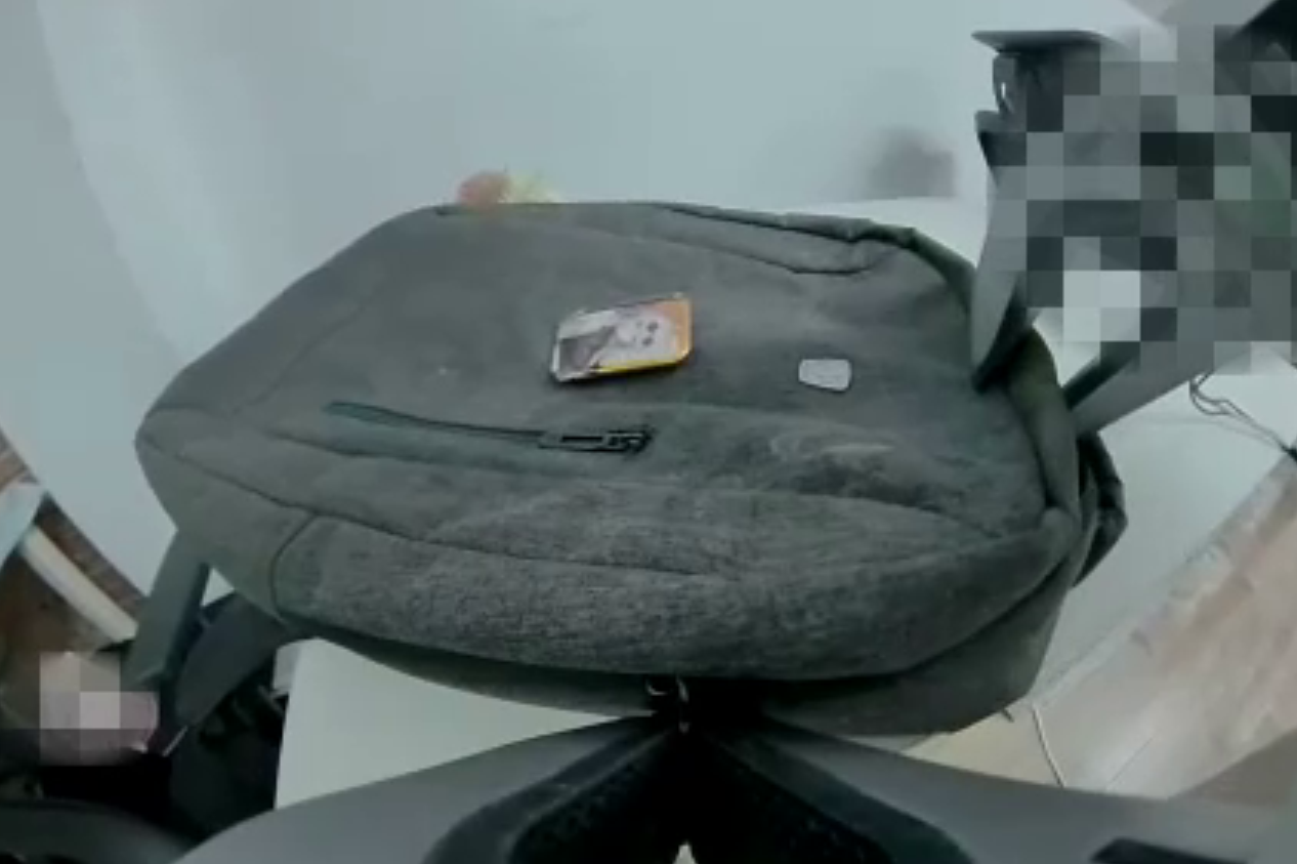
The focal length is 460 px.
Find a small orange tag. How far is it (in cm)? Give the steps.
Position in the image: (619, 342)
Edges: (550, 350), (690, 330)
Span in the image = √((690 - 550)² + (350 - 330)²) = 141 px
True span ≈ 6.6 cm
Distance from the camera = focal length × true span / span in the image = 460 × 6.6 / 141 = 21.5 cm
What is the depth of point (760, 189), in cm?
70.6
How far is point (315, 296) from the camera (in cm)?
22.5
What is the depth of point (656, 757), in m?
0.088
